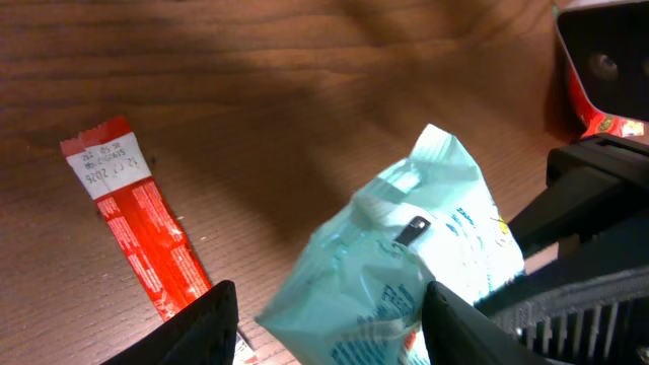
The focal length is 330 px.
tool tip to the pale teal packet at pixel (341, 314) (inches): 0.4
